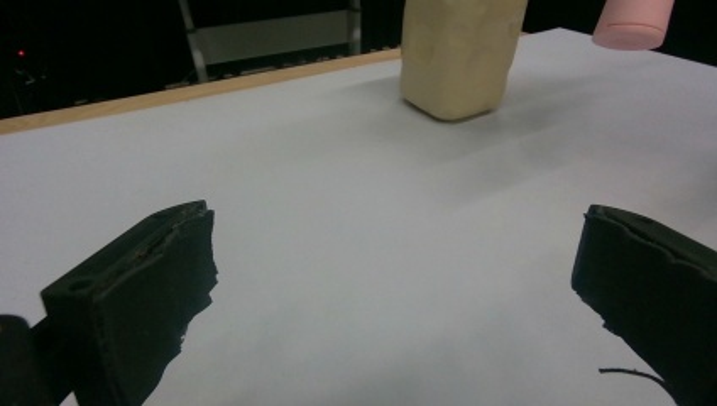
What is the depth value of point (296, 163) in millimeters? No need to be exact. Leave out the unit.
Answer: 288
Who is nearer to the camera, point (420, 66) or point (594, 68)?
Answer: point (420, 66)
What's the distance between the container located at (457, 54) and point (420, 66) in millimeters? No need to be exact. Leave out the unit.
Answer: 41
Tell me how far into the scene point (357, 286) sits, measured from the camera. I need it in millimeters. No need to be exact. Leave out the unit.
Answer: 195
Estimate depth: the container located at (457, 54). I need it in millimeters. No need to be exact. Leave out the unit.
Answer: 297
